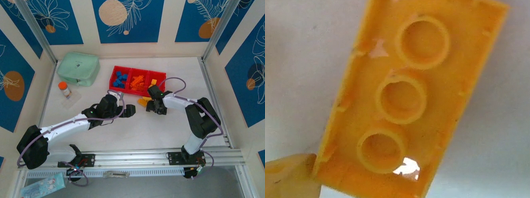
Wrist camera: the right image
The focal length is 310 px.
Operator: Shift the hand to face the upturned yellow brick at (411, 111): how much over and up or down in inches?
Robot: Left 0.3 in, up 0.9 in
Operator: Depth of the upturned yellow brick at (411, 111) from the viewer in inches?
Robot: 3.3 in
